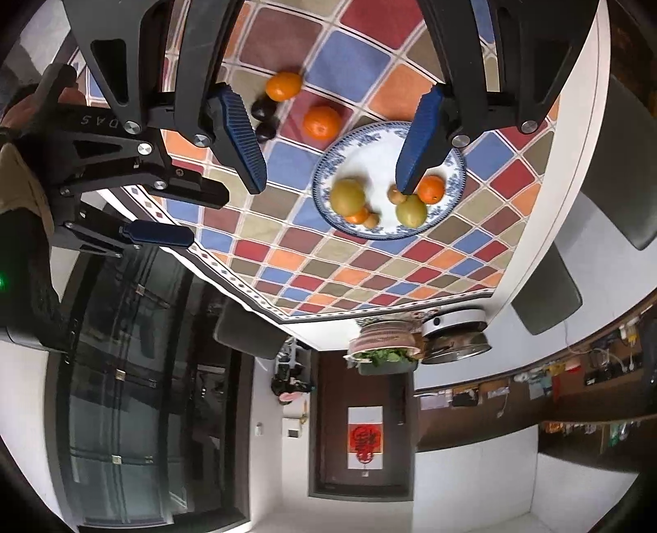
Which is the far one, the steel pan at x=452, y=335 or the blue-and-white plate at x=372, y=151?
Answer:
the steel pan
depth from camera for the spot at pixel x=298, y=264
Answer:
about 0.524 meters
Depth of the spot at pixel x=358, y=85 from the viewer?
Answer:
about 0.222 meters
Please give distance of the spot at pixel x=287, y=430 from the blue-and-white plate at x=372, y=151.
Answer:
about 2.513 meters
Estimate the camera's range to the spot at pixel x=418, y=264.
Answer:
about 0.519 meters
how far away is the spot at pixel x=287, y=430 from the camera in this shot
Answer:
about 1.956 meters
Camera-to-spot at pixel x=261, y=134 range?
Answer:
about 0.251 meters
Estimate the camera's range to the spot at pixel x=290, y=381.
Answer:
about 1.963 meters
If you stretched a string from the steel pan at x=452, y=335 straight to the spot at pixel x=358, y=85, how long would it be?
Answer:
about 0.760 meters
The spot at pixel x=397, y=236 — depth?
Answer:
about 0.418 meters
